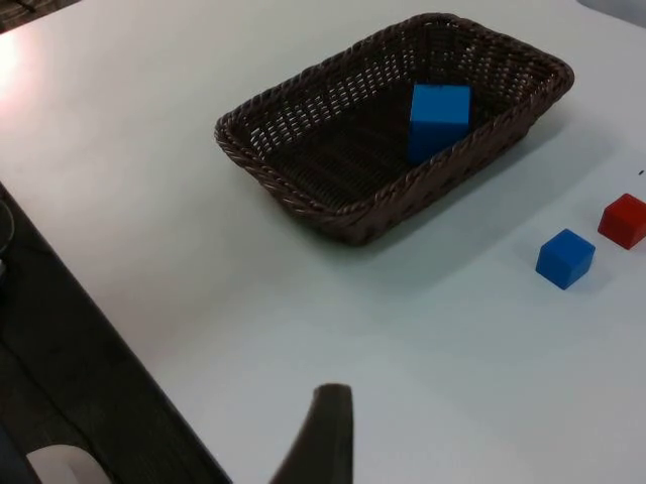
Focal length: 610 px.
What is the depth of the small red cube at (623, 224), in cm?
46.4
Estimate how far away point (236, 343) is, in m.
0.47
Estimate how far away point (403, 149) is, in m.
0.59
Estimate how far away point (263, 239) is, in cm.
54.1
